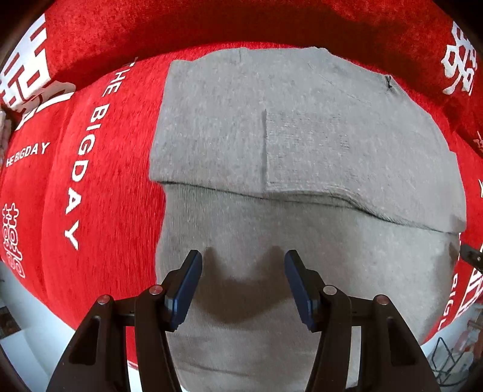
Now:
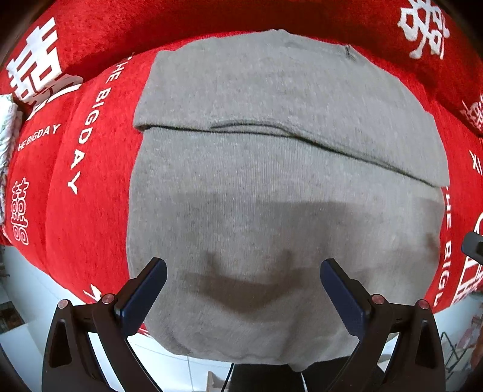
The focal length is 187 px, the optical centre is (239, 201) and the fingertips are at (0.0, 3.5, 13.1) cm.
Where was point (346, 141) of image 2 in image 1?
[404, 214]
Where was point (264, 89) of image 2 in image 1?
[327, 141]
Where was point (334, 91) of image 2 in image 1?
[391, 145]
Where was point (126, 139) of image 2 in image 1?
[137, 189]
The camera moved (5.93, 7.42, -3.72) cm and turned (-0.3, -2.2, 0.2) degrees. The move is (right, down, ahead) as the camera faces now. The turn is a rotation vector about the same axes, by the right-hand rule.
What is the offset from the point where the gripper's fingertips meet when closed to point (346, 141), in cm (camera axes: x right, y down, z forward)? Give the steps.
In image 1: (404, 214)
Lens distortion: too large to triangulate
Estimated depth ≈ 17.0 cm
Right of the camera ≈ 11.5 cm
Down from the camera ≈ -6.4 cm
Offset = (right, down, depth) - fingertips = (11.5, -6.4, 17.0) - (0.0, 3.5, 13.1) = (11.5, -9.9, 3.9) cm
Between the fingers? no
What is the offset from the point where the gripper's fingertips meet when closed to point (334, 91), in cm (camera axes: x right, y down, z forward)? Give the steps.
In image 1: (391, 145)
Lens distortion: too large to triangulate
Estimated depth ≈ 18.8 cm
Right of the camera ≈ 12.3 cm
Down from the camera ≈ -14.2 cm
Offset = (right, down, depth) - fingertips = (12.3, -14.2, 18.8) - (0.0, 3.5, 13.1) = (12.3, -17.7, 5.7) cm
Between the fingers? no
